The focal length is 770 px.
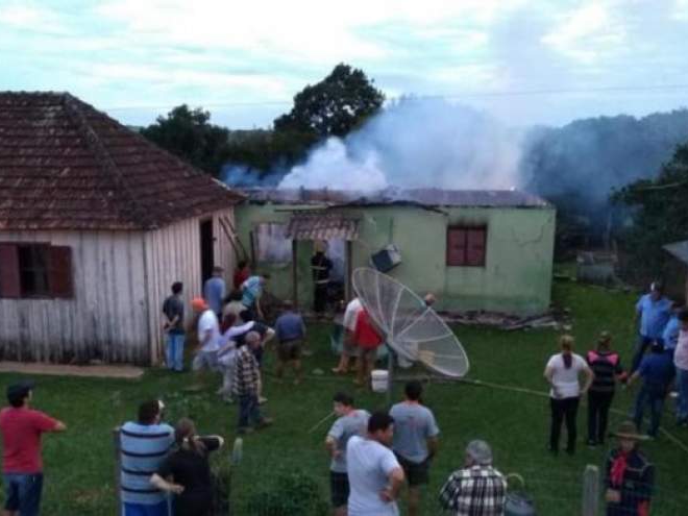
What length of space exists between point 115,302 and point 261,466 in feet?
21.2

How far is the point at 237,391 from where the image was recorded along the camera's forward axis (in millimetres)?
10754

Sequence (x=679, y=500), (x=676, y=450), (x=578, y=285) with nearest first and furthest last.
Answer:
(x=679, y=500), (x=676, y=450), (x=578, y=285)

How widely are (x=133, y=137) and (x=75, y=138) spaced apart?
2152 millimetres

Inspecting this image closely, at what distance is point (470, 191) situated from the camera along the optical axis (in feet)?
68.7

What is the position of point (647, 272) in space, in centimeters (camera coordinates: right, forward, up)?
(893, 2247, -43)

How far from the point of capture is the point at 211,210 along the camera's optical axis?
58.2 feet

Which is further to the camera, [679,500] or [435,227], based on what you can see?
[435,227]

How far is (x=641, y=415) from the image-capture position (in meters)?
11.0

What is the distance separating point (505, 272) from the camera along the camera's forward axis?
728 inches

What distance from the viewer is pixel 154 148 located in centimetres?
1848

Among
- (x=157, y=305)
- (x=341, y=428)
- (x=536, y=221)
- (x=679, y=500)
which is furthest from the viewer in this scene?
(x=536, y=221)

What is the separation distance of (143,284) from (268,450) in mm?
5538

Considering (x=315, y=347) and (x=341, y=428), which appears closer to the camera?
(x=341, y=428)

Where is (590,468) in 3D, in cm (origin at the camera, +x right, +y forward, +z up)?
(201, 625, -172)

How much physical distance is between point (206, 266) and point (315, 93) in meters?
26.7

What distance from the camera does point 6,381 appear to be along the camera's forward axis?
13.7 m

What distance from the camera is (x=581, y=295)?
21.6 meters

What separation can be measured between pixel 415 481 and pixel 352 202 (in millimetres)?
11500

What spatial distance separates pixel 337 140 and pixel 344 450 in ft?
89.6

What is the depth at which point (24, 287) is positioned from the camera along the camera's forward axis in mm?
14907

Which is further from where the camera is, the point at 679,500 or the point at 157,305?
the point at 157,305

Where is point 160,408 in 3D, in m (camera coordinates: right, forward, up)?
(-1.61, 6.85, -1.32)
